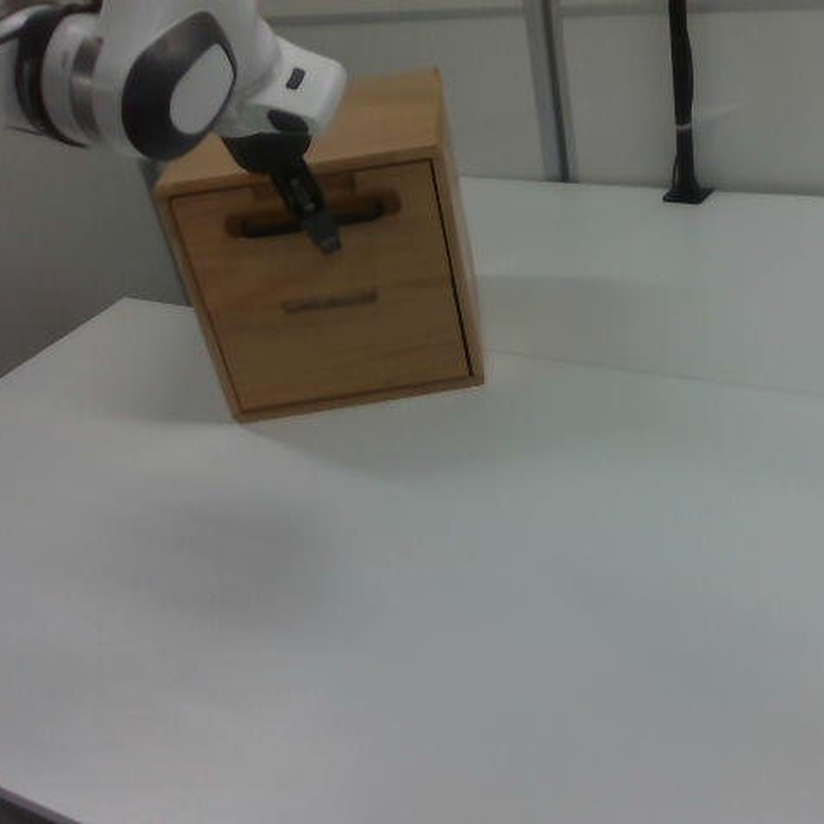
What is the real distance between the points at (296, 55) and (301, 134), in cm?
7.5
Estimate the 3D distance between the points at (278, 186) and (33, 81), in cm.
24.5
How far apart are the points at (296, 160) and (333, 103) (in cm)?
8.4
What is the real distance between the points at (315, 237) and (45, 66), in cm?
28.0
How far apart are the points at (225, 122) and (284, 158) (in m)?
0.067
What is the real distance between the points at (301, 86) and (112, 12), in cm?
15.9
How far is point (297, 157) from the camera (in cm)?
91.7
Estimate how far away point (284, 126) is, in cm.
85.3
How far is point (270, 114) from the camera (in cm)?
84.2
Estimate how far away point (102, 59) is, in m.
0.722
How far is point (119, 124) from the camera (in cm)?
73.1
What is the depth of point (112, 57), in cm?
72.0
